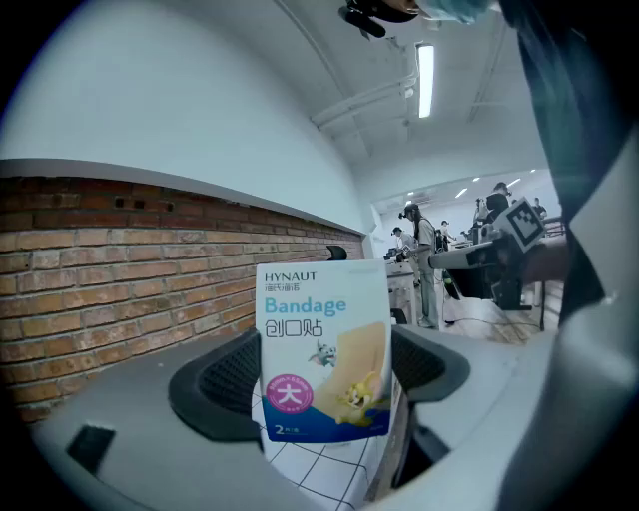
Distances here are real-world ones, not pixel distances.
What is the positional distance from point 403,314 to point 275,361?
1.490 meters

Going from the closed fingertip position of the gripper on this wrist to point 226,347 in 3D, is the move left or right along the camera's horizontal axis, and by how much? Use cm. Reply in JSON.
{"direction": "left", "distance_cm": 5.0}

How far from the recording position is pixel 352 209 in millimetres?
2308

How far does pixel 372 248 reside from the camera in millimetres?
2987

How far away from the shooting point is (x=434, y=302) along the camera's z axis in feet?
5.100

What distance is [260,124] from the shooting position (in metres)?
0.690

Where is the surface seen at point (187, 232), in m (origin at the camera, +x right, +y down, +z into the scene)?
(-0.530, -0.092, 0.478)

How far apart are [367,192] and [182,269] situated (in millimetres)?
3146

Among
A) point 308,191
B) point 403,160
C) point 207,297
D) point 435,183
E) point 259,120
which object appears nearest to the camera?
point 207,297

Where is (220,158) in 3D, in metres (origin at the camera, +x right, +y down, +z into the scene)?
(-0.410, -0.393, 0.482)

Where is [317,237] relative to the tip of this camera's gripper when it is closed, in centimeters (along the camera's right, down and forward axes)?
(-5.3, -22.3, 128.3)

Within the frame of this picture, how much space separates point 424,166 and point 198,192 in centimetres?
337.2

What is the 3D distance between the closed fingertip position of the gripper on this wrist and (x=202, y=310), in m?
0.622

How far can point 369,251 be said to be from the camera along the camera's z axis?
3.004m

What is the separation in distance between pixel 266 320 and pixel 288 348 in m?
0.019

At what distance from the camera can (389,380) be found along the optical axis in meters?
0.067

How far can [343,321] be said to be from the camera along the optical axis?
77 mm

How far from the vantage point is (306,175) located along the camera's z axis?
110.2 cm

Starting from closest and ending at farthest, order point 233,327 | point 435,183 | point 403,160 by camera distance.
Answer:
point 233,327 < point 435,183 < point 403,160

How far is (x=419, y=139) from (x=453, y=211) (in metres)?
2.367

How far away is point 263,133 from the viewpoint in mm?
711

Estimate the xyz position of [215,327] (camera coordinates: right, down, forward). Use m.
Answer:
(-0.432, 0.295, 0.505)

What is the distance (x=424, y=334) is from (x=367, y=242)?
122.07 inches

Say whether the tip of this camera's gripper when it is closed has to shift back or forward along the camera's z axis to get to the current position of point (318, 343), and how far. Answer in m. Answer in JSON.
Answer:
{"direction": "back", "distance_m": 0.036}

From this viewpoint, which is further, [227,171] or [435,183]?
[435,183]

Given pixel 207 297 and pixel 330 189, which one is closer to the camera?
pixel 207 297

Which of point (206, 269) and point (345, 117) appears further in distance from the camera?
point (345, 117)
